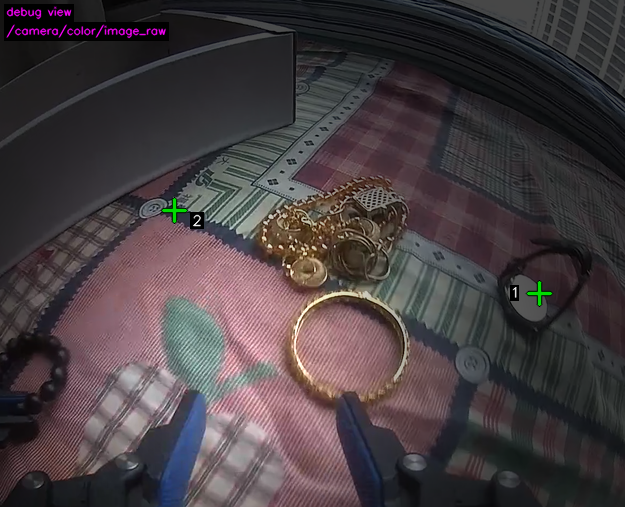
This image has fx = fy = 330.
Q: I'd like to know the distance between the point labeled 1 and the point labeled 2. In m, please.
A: 0.274 meters
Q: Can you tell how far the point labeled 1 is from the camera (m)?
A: 0.198 meters
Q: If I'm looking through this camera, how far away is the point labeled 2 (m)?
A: 0.230 meters
